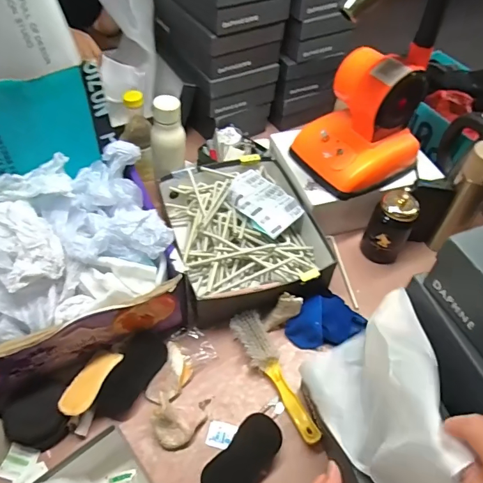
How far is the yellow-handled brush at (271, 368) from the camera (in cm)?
67.9
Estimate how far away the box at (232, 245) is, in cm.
82.2
